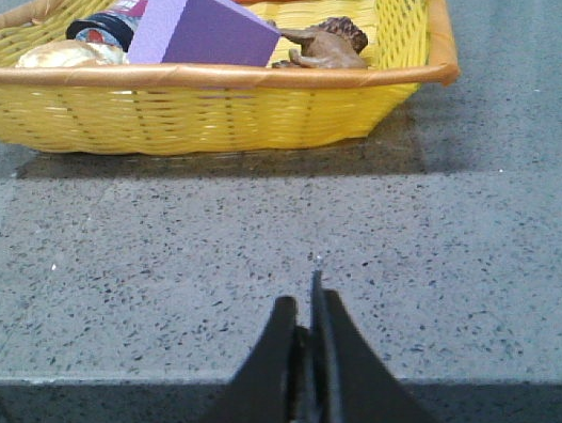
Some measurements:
What distance is there between the spot at (122, 90) and the spot at (379, 311) in centimeters? Tell me briefly.
~15.8 centimeters
Estimate the distance from the camera to the spot at (379, 311). Give it in centimeters. Answer in a sentence.
I'd estimate 19.9 centimeters.
What is the distance between the spot at (262, 121) and the spot at (278, 215), measured point to point in centimeters? Answer in a sentence.
My estimate is 5.0 centimeters.
